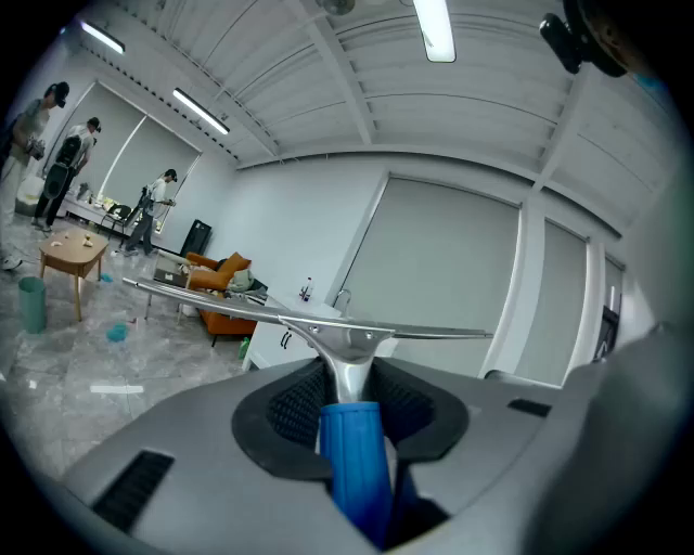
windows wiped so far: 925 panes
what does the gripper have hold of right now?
it's holding a squeegee with a metal head and a blue handle.

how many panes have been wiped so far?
925 panes have been wiped so far.

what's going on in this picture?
a fisheye view from a gripper shows a blue-handled squeegee held up in a bright room with grey blinds, a small wooden table, an orange armchair and a few people in caps on the left.

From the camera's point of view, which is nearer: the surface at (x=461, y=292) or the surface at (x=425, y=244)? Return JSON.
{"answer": "surface at (x=461, y=292)"}

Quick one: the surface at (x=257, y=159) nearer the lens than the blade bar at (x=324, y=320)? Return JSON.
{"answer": false}

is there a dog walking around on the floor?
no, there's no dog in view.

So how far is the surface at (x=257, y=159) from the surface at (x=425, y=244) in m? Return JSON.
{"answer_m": 3.81}

